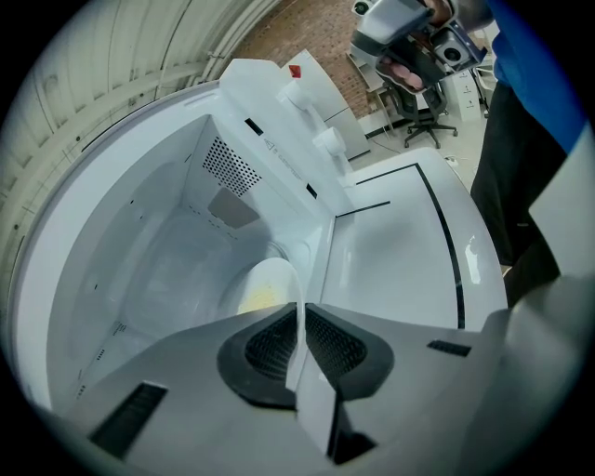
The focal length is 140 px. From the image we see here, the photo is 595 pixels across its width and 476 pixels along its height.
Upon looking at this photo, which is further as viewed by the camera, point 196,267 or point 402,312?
point 196,267

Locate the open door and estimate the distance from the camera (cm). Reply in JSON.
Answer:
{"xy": [399, 252], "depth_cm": 14.7}

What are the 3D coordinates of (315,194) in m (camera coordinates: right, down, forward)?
(0.023, -0.055, 0.180)

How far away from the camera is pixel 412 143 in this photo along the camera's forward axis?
115.0 cm

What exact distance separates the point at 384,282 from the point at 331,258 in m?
0.08

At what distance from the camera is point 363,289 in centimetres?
15.2

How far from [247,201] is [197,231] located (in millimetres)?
189

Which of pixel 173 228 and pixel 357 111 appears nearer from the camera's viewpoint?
pixel 173 228

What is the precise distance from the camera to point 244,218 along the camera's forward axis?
0.753ft

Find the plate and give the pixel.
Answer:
(266, 286)

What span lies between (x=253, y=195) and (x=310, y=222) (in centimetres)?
8.2

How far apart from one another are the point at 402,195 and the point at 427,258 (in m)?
0.11

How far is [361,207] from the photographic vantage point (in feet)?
0.73

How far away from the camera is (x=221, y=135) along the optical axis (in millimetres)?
106

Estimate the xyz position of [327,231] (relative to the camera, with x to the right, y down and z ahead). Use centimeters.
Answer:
(4.1, -0.6, 19.2)

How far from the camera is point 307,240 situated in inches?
7.42

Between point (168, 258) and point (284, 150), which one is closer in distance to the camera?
point (284, 150)

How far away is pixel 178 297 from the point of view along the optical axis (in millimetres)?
227

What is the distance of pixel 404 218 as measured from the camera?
0.16m
